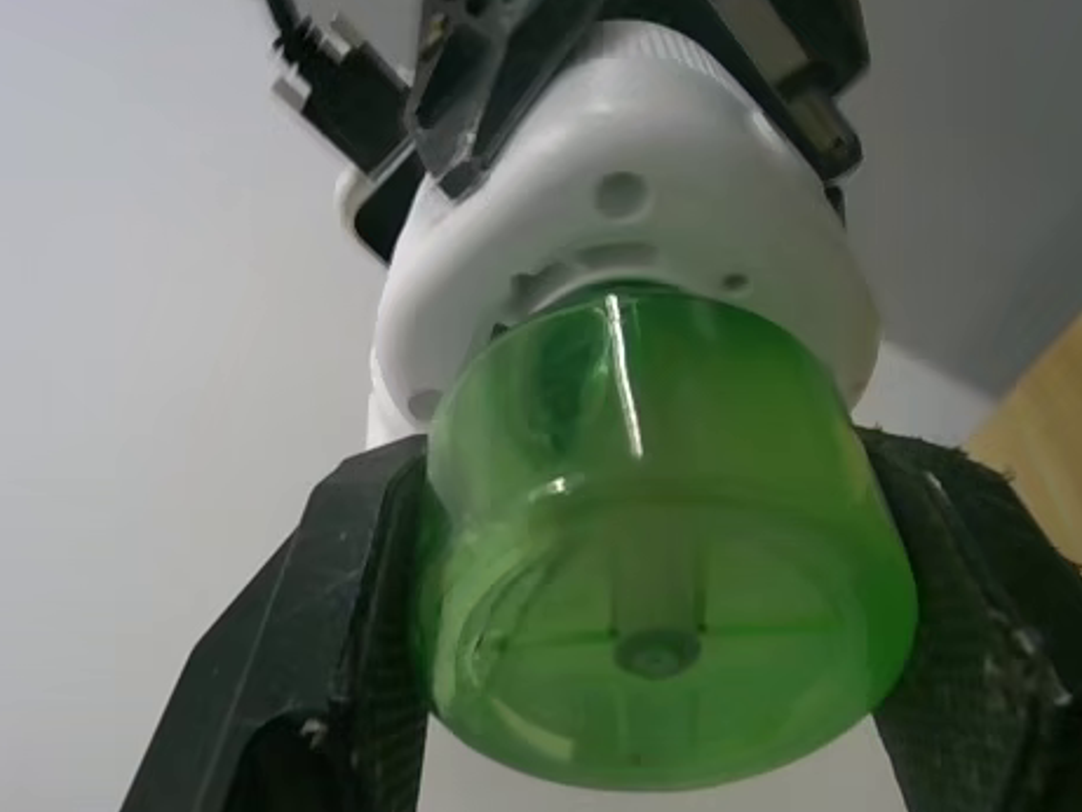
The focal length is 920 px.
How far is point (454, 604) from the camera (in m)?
0.072
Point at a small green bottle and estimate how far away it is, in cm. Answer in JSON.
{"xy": [667, 590], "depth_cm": 7.2}
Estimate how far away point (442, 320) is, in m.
0.100
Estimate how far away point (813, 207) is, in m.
0.099
